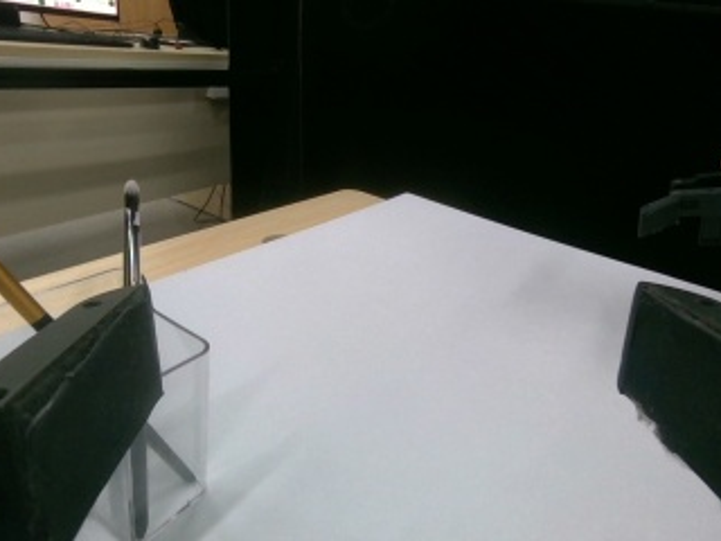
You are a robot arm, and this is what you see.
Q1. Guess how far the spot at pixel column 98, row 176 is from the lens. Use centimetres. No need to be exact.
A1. Around 153 centimetres.

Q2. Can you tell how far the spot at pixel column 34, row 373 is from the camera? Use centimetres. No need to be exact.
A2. About 6 centimetres.

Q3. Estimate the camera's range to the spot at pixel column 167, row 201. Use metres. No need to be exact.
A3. Its depth is about 2.11 metres.

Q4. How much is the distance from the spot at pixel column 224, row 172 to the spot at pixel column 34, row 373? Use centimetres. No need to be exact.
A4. Somewhere around 207 centimetres.

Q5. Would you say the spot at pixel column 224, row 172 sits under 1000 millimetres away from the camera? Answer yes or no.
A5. no

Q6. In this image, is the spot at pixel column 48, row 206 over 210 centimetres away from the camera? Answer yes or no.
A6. no

